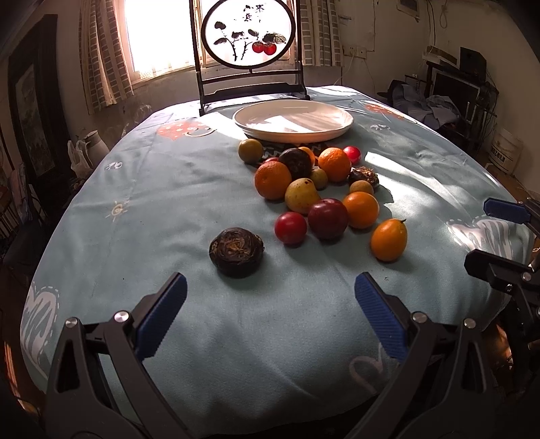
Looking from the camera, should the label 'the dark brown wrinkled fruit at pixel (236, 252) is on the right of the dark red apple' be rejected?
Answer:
yes
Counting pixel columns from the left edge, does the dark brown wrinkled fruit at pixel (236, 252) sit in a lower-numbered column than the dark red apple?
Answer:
yes
